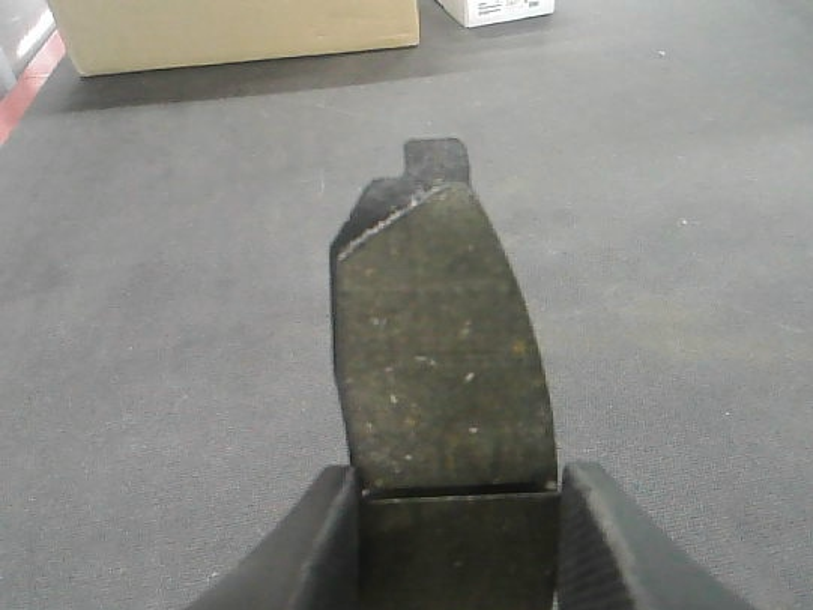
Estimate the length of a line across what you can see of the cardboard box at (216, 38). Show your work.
Physical size ≈ 45.7 cm
Edge pixels: (62, 38), (420, 38)
Size in the image = 420 − 62 = 358 px
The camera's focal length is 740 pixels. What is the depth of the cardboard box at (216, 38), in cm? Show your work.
Distance from the camera = focal length × physical size ÷ size in the image = 740 × 45.7 ÷ 358 = 94.5 cm
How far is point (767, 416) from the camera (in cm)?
45.6
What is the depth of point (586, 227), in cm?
64.1
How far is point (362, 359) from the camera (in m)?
0.128
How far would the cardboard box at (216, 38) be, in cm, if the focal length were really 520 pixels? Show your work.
Distance from the camera = focal length × physical size ÷ size in the image = 520 × 45.7 ÷ 358 = 66.4 cm
